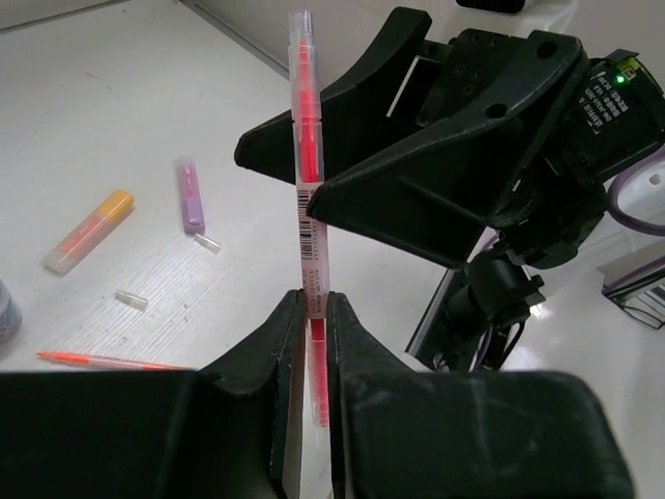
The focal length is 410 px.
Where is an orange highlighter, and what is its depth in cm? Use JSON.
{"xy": [111, 212], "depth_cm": 45.7}
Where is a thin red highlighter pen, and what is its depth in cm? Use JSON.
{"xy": [306, 96], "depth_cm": 13.2}
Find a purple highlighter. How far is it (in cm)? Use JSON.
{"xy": [190, 197], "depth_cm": 51.0}
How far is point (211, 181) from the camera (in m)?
0.549
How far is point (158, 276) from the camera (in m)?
0.454
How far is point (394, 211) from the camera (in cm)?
15.1
